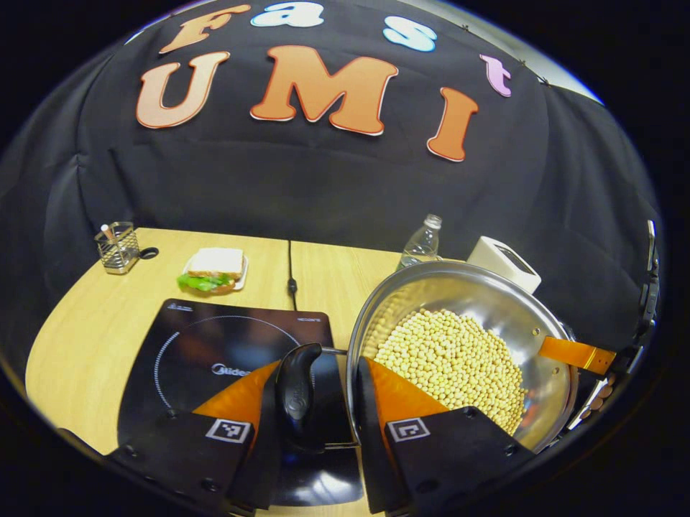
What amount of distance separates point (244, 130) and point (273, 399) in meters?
0.659

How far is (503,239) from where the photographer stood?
0.777 metres

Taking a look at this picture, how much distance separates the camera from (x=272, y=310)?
13.89 inches

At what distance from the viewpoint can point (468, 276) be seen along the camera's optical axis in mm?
227

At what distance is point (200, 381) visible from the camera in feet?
0.644

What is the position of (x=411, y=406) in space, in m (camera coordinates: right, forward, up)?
(0.031, 0.076, -0.071)

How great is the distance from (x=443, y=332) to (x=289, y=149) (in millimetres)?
596

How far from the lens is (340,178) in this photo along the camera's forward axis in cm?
62.4

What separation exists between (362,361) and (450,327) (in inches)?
5.66

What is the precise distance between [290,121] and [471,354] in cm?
65.8

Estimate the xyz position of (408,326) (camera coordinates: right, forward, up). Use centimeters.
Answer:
(6.4, 21.2, -7.5)

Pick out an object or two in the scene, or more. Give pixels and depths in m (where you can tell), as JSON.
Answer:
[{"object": "black induction cooktop", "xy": [215, 352], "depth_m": 0.244}, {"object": "steel pot", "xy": [489, 301], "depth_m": 0.231}, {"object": "wire holder", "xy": [116, 246]}, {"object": "plate", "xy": [241, 281], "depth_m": 0.436}, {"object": "cable", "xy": [291, 281]}]

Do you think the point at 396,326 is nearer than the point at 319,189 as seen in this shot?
Yes

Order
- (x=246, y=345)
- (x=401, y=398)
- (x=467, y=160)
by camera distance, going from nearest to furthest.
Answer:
(x=401, y=398)
(x=246, y=345)
(x=467, y=160)

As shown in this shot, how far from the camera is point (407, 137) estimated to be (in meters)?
0.558

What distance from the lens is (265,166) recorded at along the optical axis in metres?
0.568

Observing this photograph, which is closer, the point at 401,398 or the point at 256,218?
the point at 401,398

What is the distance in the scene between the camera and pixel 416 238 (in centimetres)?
41.8
